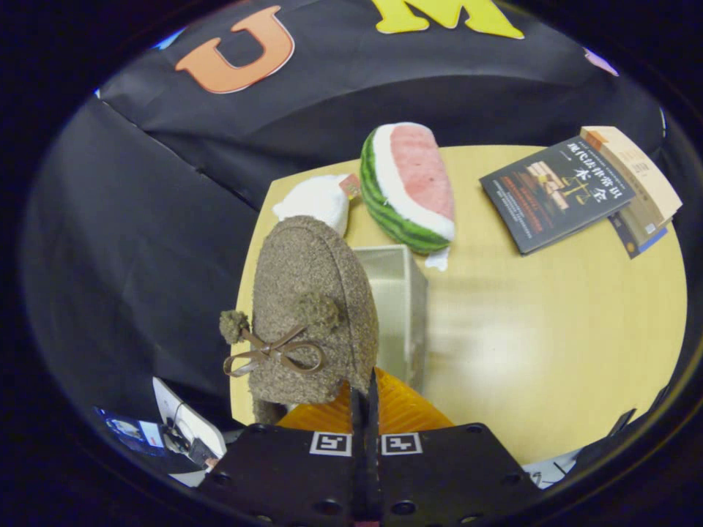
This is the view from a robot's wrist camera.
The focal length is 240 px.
Point (387, 435) sits 6 centimetres from the camera.
In camera coordinates, point (322, 120) has a depth of 51 centimetres.
Between point (489, 162) and point (307, 405), the nearer to the camera turns out to be point (307, 405).
Seen from the camera, point (244, 419) lies at a depth of 40 centimetres.
distance from point (322, 120) to point (492, 165) is roughly 44 centimetres
The image puts point (456, 268) at a depth of 36 centimetres.
From the viewpoint of this photo, point (492, 165) is 40 centimetres away.
The direct distance between point (387, 435) and point (307, 405) works out to 5 centimetres.
